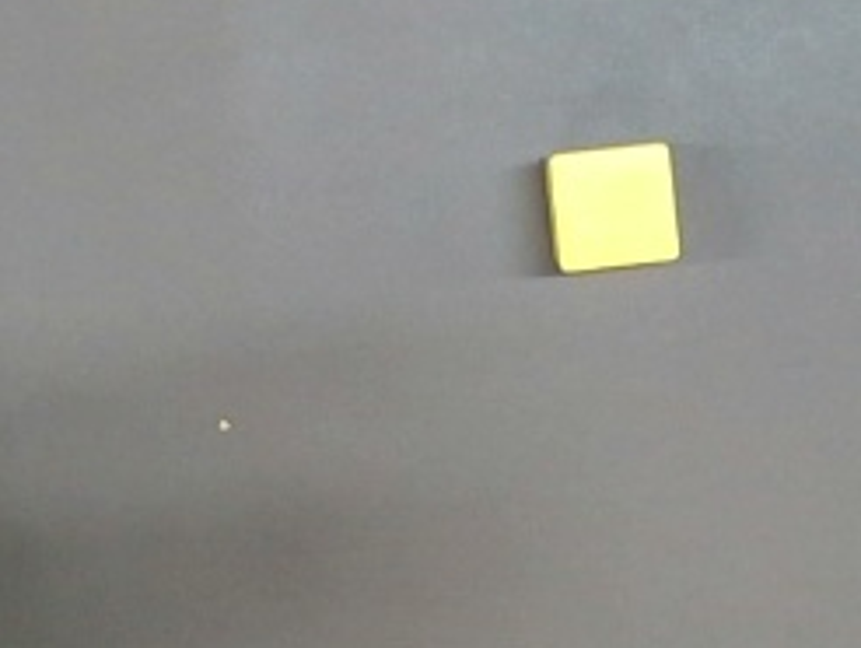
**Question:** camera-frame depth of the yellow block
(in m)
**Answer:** 0.572 meters

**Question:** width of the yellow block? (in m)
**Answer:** 0.051 meters

